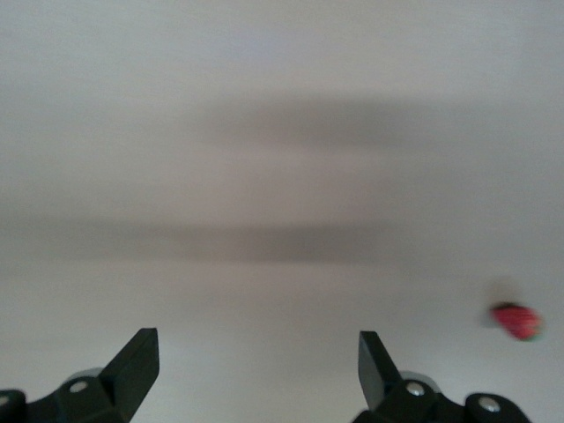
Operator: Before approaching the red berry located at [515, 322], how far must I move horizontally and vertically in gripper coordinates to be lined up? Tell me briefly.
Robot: Go 0.220 meters to the right and 0.054 meters down.
